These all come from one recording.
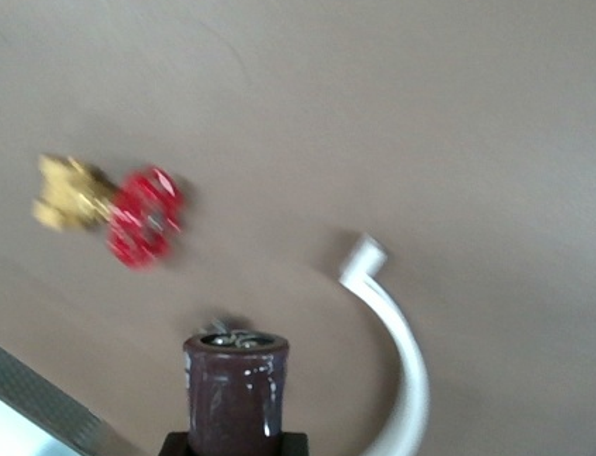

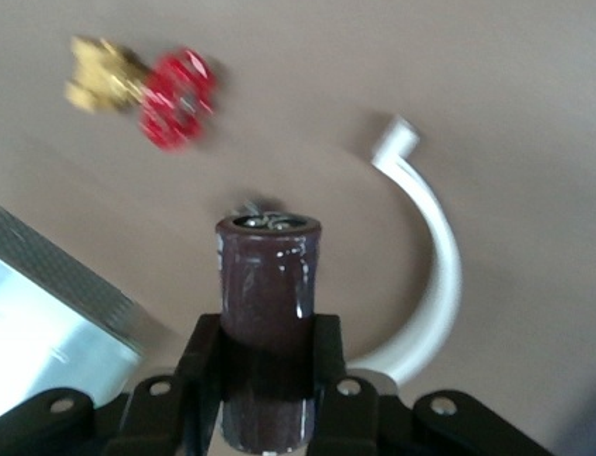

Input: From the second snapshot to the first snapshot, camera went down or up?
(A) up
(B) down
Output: (A) up
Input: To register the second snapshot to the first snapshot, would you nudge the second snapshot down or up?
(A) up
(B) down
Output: (B) down
